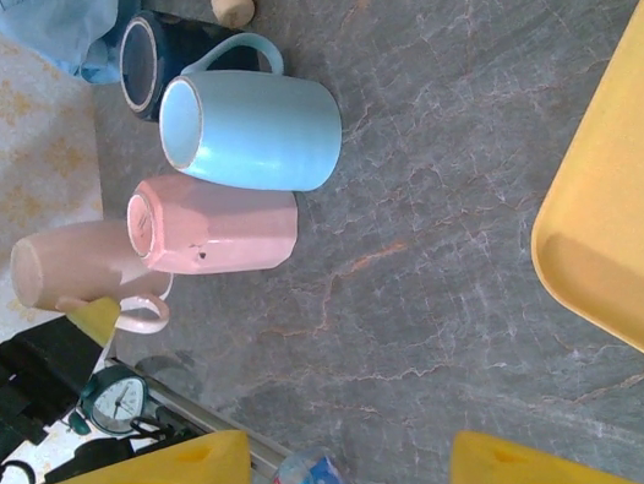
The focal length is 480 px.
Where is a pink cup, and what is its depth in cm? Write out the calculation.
Location: (191, 227)
Opposite edges: (127, 224), (296, 224)
Size in the image = 296 - 127 = 169 px
Physical size ≈ 12.6 cm
Depth = focal length * physical size / size in the image = 480 * 12.6 / 169 = 35.8 cm
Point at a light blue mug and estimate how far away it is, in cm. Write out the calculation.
Location: (238, 129)
Opposite edges: (162, 100), (341, 122)
Size in the image = sqrt((341 - 162)^2 + (122 - 100)^2) = 180 px
Physical size ≈ 11.9 cm
Depth = focal length * physical size / size in the image = 480 * 11.9 / 180 = 31.7 cm
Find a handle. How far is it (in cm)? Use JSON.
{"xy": [249, 38], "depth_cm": 35.0}
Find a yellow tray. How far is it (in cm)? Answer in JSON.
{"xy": [634, 230], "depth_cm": 21.7}
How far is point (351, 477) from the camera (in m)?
0.381
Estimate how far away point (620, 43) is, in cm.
20.2
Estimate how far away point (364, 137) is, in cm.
33.1
